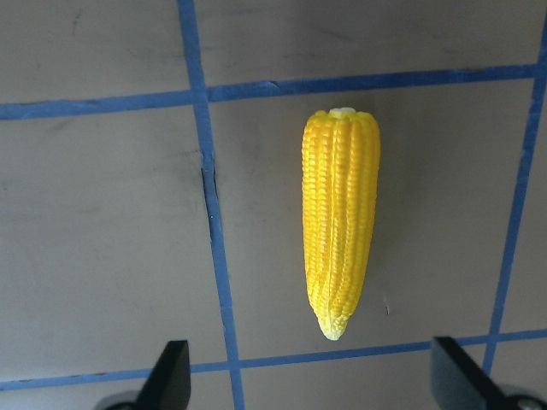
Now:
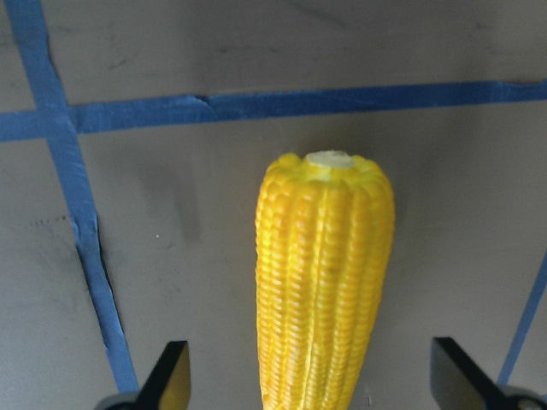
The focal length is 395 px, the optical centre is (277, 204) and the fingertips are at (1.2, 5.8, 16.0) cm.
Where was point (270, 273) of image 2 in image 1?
[309, 176]
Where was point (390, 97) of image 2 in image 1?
[382, 81]
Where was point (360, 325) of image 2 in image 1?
[362, 209]
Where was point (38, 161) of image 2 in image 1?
[187, 117]
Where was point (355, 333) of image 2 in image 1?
[360, 214]
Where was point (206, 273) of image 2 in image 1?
[273, 192]
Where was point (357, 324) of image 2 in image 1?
[360, 207]
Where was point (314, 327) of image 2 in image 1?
[334, 206]
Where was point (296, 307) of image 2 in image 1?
[323, 194]
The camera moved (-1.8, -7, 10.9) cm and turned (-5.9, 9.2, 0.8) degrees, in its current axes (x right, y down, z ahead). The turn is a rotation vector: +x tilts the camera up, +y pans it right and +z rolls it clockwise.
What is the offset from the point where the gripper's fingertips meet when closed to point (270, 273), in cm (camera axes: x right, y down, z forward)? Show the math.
In image 1: (309, 176)
Lens distortion: small
Corrected for the turn = (309, 176) rotated by (5.9, -9.2, -0.8) degrees = (245, 135)
Disparity in y = 135 - 273 = -138 px
Pixels from centre = 135 - 204 = -69 px
Depth = (focal length × move down - pixels from centre × move ahead) / disparity = (395 × (-7) - (-69) × 10.9) / (-138) = (-2765 - (-752.1)) / (-138) = -2012.9 / (-138) = 14.6 cm
Right of the camera = (x - centre x) × depth / focal length = (270 - 277) × 14.6 / 395 = -0.3 cm
Down from the camera = (y - centre y) × depth / focal length = (273 - 204) × 14.6 / 395 = 2.6 cm
From the fingertips = (right, down, depth) - fingertips = (-0.3, 2.6, 14.6) - (1.2, 5.8, 16.0) = (-1.5, -3.2, -1.4) cm
Between the fingers? no
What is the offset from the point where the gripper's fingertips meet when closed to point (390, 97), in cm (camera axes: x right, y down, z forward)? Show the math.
In image 1: (382, 81)
Lens distortion: small
Corrected for the turn = (382, 81) rotated by (5.9, -9.2, -0.8) degrees = (317, 38)
Disparity in x = 317 - 390 = -73 px
Pixels from centre = 317 - 277 = 40 px
Depth = (focal length × move right - pixels from centre × move ahead) / disparity = (395 × (-1.8) - 40 × 10.9) / (-73) = (-711 - 436) / (-73) = -1147 / (-73) = 15.7 cm
Right of the camera = (x - centre x) × depth / focal length = (390 - 277) × 15.7 / 395 = 4.5 cm
Down from the camera = (y - centre y) × depth / focal length = (97 - 204) × 15.7 / 395 = -4.3 cm
From the fingertips = (right, down, depth) - fingertips = (4.5, -4.3, 15.7) - (1.2, 5.8, 16.0) = (3.3, -10.1, -0.3) cm
Between the fingers? no
